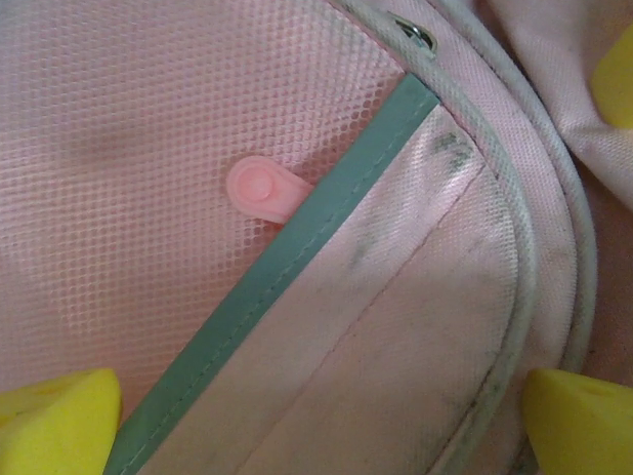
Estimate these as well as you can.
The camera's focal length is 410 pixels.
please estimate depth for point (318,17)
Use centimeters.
approx. 9.0 cm
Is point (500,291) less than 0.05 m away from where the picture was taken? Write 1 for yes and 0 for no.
0
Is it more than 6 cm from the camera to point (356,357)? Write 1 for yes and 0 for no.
1
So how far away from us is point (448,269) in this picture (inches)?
approx. 3.6 in
